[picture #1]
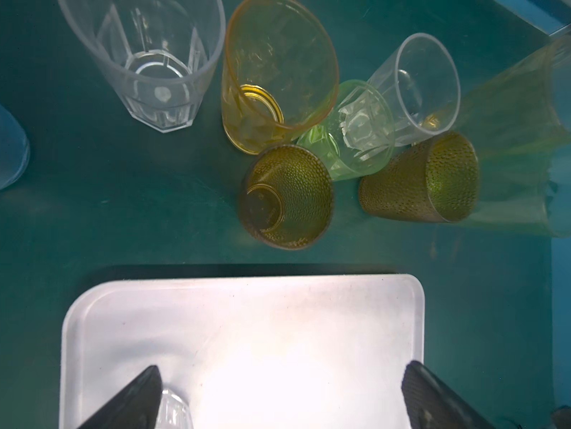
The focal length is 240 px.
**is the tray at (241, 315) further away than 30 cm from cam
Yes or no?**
no

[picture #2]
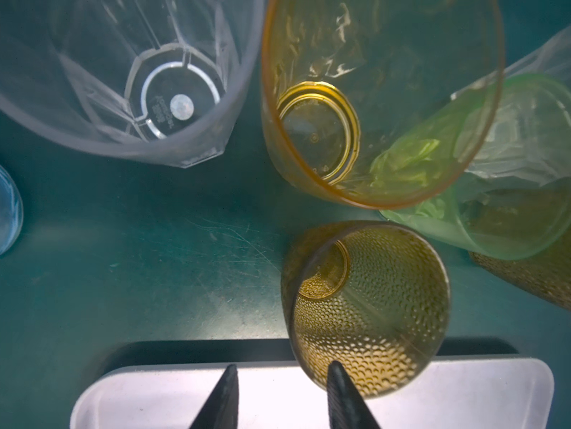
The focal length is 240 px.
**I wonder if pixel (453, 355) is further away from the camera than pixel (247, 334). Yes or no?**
yes

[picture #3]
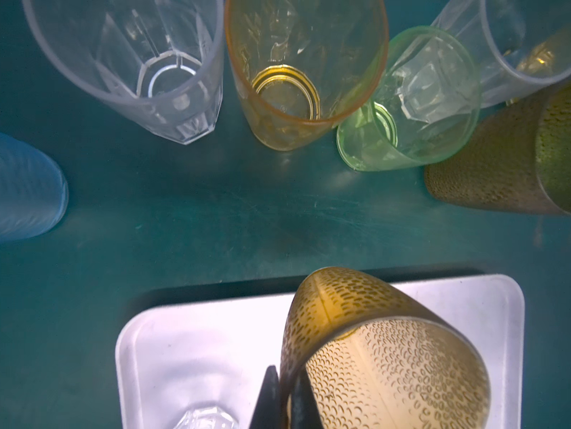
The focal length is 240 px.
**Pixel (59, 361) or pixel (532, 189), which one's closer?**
pixel (532, 189)

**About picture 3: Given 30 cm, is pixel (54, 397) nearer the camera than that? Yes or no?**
yes

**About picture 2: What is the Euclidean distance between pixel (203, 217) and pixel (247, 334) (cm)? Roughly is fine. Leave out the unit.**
8

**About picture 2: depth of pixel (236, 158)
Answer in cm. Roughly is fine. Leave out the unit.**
16

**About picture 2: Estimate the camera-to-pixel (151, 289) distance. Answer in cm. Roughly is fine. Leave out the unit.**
15

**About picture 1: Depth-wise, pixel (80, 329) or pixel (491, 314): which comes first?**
pixel (80, 329)

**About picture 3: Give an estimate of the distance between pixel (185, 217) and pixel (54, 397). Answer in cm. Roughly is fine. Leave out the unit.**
17

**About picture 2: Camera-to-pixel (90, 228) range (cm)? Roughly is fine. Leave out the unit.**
15

